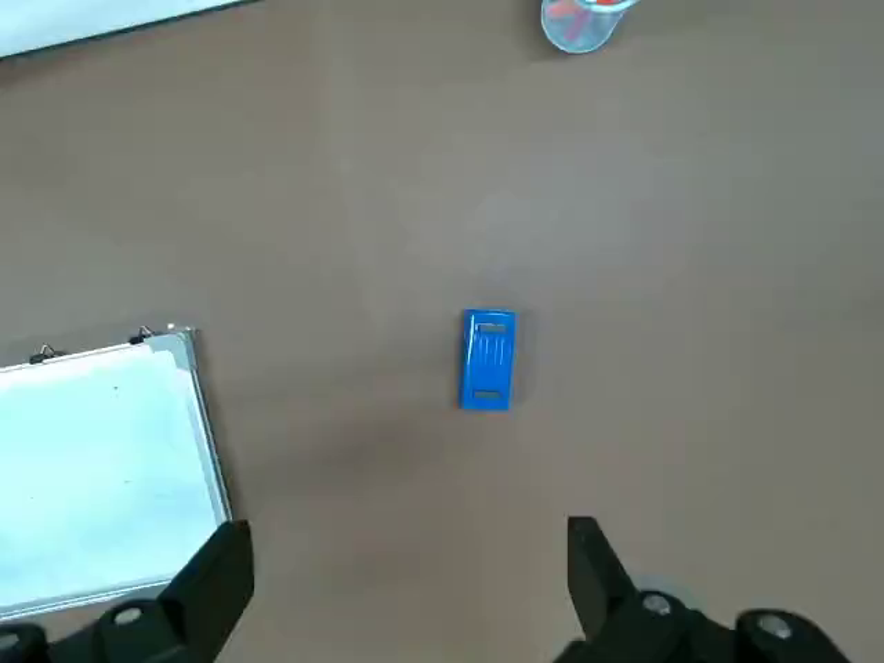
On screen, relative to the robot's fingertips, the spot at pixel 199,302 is higher.
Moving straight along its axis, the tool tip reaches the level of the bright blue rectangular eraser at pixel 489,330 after 0.411 m.
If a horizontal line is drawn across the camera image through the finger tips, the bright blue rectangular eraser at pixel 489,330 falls above it.
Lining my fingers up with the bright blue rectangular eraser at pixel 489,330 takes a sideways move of 0.055 m right.
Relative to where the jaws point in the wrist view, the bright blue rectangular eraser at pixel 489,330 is 0.010 m up.
